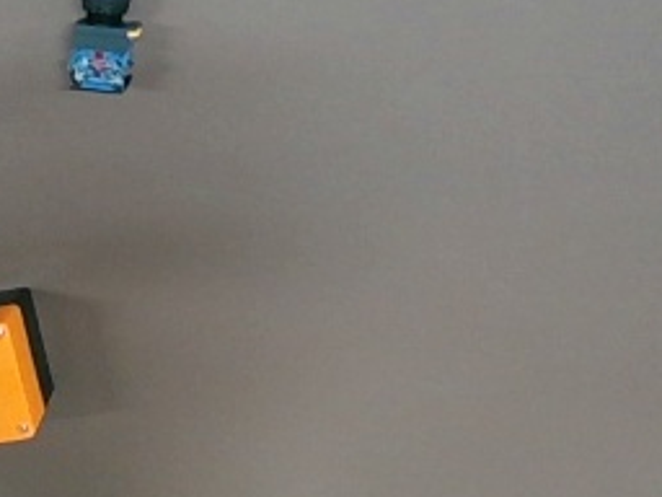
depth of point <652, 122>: 64.2 centimeters
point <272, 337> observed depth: 67.4 centimeters
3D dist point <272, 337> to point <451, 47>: 22.3 centimeters
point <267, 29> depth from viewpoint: 60.9 centimeters
